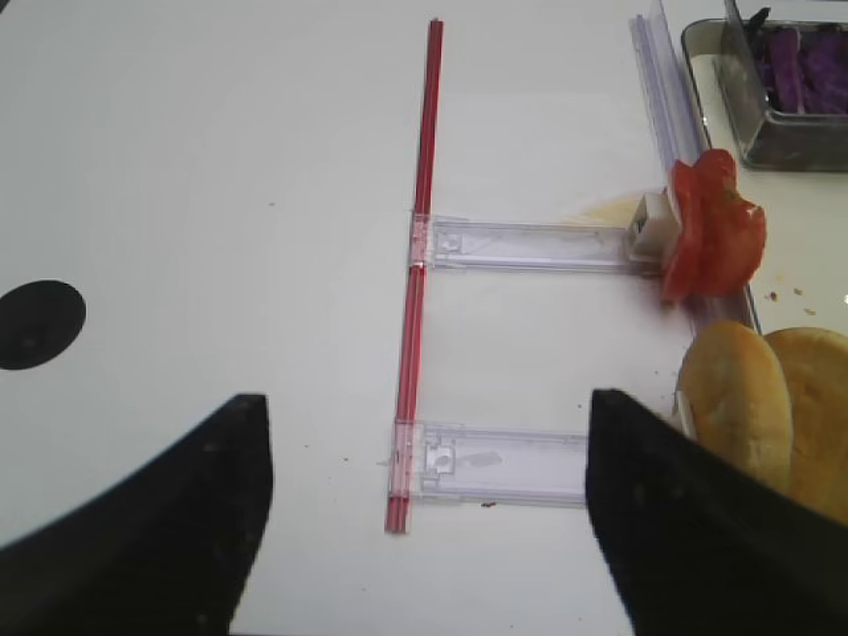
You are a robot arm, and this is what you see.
Operator: the bun halves seen at 769,416 less than 3 in from the end effector fingertips
Robot: No.
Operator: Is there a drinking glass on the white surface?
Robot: No, there is no drinking glass on it.
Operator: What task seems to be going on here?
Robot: Preparing a burger or sandwich
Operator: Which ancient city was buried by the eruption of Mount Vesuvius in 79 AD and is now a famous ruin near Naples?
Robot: Pompeii
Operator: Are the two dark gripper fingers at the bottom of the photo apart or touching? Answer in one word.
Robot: Apart
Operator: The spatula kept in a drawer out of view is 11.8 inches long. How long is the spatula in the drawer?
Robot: The spatula is 11.8 inches long.
